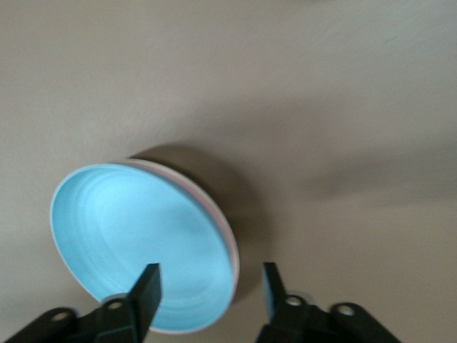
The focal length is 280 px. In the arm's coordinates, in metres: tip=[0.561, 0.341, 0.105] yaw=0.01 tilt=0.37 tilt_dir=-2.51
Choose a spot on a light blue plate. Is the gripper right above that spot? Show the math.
Light blue plate: at (121, 218)
Spot straight below the gripper: (252, 199)
Gap right in the picture ≈ -0.133 m
Gap up in the picture ≈ -0.029 m
Picture right, in the arm's axes = (cos(yaw), sin(yaw)) = (cos(0.01), sin(0.01)) = (1.000, 0.010)
Picture up, in the arm's axes = (-sin(yaw), cos(yaw)) = (-0.010, 1.000)
Move = gap right × picture right + gap up × picture up = -0.133 × (1.000, 0.010) + (-0.029) × (-0.010, 1.000) = (-0.133, -0.030) m
Target = tip + move = (0.561, 0.341) + (-0.133, -0.030) = (0.428, 0.311) m
Distance to move = √((-0.133)² + (-0.030)²) = 0.136 m
Lined up (within 0.02 m)? 0.136 ≥ 0.02, so no
